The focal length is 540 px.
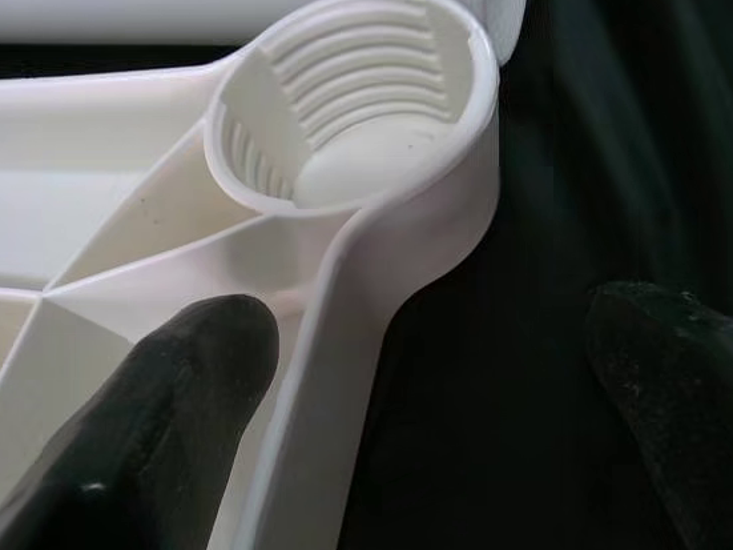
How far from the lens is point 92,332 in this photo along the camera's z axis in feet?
0.413

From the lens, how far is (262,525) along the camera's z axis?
78 millimetres

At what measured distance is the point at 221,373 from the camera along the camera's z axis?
0.080m

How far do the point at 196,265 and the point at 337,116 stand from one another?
0.194 feet

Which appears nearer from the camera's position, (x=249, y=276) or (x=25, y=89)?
(x=249, y=276)

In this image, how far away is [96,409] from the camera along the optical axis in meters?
0.065

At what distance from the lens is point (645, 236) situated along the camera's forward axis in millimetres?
122

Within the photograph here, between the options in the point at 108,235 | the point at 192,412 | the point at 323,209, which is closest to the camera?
the point at 192,412

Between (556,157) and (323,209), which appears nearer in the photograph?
(323,209)

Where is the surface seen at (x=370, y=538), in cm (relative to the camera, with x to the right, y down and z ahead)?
(0.1, 5.1, 10.6)

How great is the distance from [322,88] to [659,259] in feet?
0.299

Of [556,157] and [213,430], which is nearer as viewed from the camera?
[213,430]

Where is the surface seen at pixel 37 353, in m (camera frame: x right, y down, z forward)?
(-0.069, 0.017, 0.118)

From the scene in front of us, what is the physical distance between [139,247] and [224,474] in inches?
2.70

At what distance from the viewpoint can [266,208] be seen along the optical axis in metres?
0.105

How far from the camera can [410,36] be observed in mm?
129

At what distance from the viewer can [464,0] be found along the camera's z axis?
13.3 centimetres

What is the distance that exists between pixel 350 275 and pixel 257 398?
0.091ft

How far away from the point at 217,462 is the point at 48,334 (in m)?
0.065

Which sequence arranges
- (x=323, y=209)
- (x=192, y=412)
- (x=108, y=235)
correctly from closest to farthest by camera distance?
(x=192, y=412) < (x=323, y=209) < (x=108, y=235)

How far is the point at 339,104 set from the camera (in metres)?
0.145

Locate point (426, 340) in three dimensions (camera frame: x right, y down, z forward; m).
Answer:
(0.014, 0.015, 0.123)

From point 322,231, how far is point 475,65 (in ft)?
0.159
